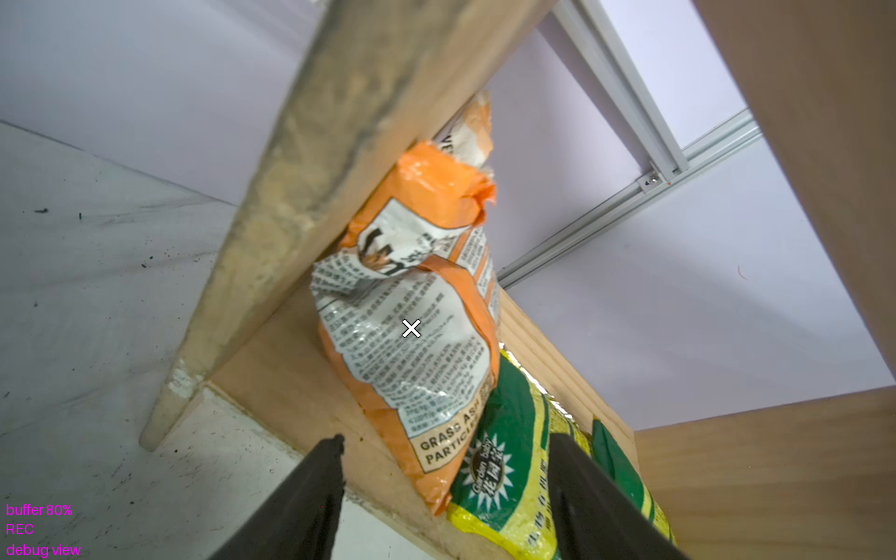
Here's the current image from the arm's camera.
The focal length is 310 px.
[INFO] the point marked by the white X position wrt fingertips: left by 14 millimeters / up by 7 millimeters / forward by 50 millimeters
